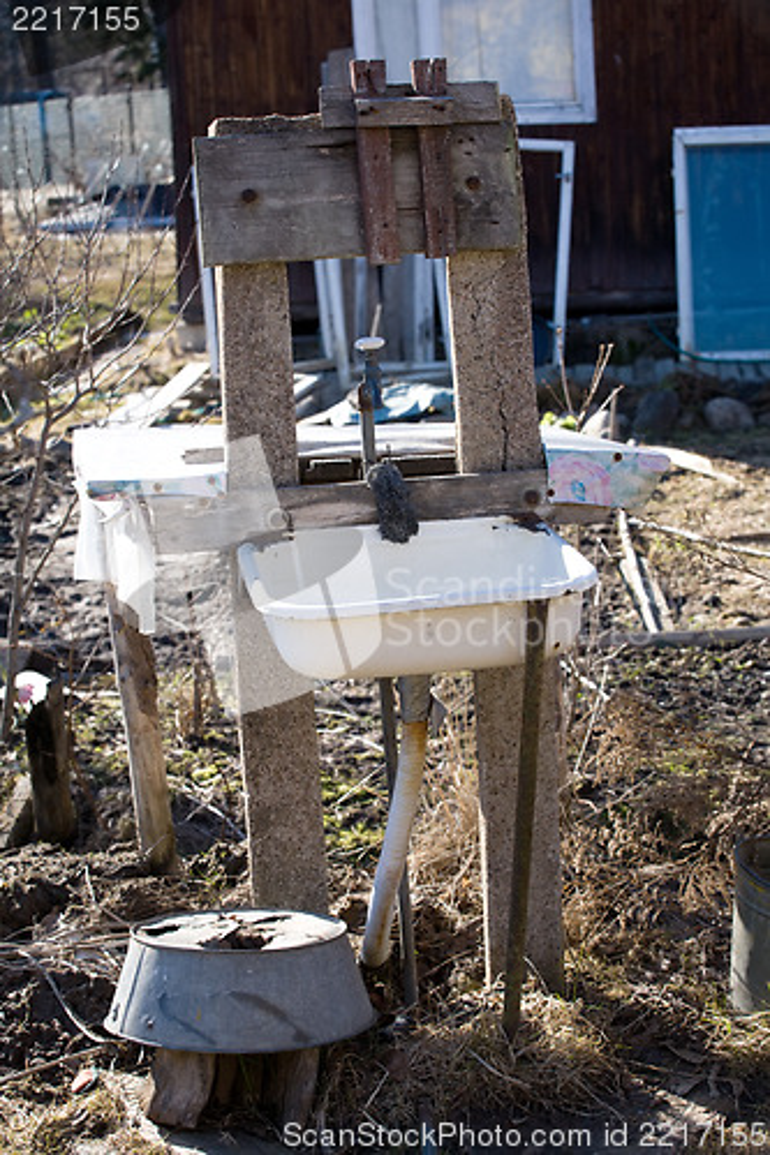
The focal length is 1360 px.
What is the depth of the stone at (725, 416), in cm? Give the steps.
Edges: (704, 414), (752, 414)
True size ≈ 36.8 cm
Apparent size = 752 − 704 = 48 px
Distance = focal length × true size ÷ apparent size = 1360 × 36.8 ÷ 48 = 1042.7 cm
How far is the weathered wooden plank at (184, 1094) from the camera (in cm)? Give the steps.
Edges: (187, 1051), (176, 1130)
True size ≈ 19.0 cm
Apparent size = √((187 − 176)² + (1130 − 1051)²) = 80 px
Distance = focal length × true size ÷ apparent size = 1360 × 19.0 ÷ 80 = 323.0 cm
